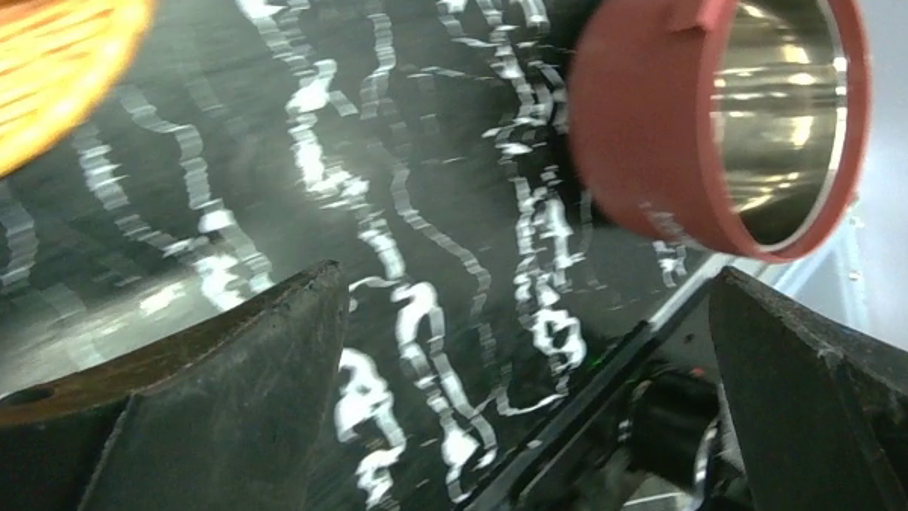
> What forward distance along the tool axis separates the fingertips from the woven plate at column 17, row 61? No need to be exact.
Around 0.06 metres
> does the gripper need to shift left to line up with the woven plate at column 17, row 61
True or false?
True
